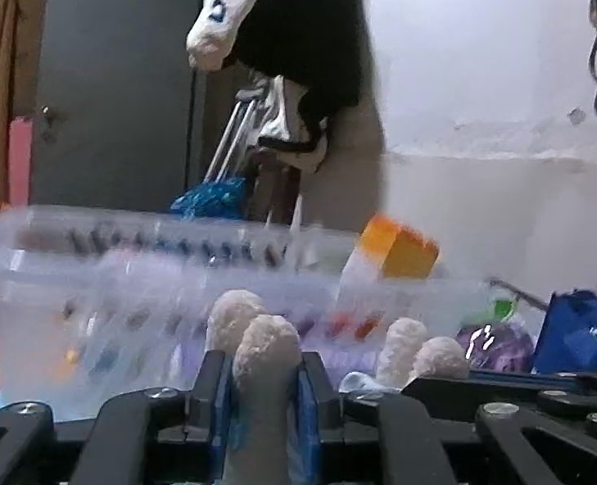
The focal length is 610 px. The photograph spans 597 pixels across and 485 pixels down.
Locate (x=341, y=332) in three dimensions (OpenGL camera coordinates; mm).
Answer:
(22, -45, -307)

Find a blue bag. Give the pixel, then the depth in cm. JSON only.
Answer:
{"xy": [589, 326], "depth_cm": 81.3}

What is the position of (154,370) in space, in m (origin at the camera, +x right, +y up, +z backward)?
(-0.068, -0.061, -0.279)

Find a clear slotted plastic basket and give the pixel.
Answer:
(130, 293)

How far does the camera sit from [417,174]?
1.365 m

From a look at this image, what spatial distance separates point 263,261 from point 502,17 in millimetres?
911

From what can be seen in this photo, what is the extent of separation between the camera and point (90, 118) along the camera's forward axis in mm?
2636

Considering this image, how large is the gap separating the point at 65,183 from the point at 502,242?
6.887 ft

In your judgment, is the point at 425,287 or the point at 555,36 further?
the point at 555,36

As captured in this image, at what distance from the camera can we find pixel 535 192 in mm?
1058

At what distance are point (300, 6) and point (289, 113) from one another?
28.5 centimetres

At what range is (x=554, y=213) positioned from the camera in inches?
39.92

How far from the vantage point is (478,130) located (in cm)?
119.0

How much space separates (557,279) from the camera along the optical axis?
100.8cm

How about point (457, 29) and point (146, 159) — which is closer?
point (457, 29)

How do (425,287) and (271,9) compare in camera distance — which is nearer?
(425,287)

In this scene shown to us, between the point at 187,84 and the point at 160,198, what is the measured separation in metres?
0.568

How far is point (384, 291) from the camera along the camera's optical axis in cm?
30.0

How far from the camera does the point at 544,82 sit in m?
1.029
